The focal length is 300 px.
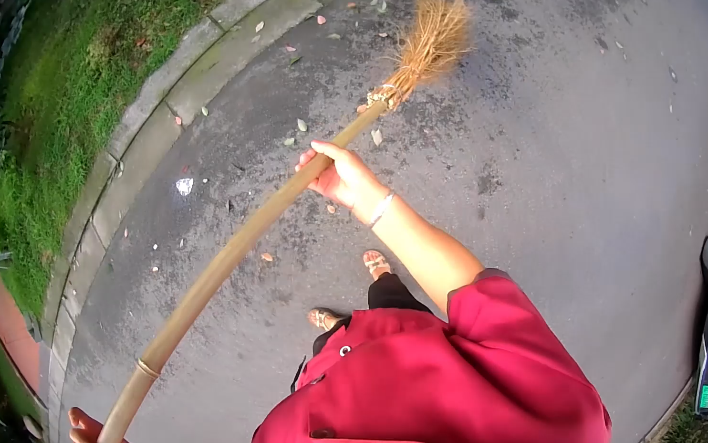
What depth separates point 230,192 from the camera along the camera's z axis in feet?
4.319

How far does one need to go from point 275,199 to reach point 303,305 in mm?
1053

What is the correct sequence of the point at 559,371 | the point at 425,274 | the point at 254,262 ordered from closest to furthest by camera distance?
1. the point at 559,371
2. the point at 425,274
3. the point at 254,262

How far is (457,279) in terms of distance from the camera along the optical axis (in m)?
0.359

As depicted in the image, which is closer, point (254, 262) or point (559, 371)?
point (559, 371)

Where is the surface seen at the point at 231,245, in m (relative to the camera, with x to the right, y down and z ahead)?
(-0.141, 0.026, 0.318)

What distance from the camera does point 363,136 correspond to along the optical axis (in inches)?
50.26

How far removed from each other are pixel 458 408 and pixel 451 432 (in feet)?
0.066

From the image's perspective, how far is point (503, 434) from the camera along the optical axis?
0.449ft

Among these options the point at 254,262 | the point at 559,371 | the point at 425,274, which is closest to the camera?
the point at 559,371

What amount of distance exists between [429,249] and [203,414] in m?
1.870

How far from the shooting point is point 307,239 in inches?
51.38

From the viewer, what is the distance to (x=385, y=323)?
0.478 meters

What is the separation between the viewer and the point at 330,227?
1319 millimetres

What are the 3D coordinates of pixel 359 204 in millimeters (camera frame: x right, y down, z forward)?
(7, -24, 411)

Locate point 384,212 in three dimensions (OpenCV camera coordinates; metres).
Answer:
(0.042, -0.012, 0.399)

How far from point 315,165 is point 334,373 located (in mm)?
284

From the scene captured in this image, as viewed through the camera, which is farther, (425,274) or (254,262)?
(254,262)

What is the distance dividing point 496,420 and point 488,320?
117 mm

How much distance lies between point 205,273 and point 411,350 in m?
0.231

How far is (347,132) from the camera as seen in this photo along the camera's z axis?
1.573ft

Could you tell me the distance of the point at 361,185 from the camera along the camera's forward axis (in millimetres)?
400
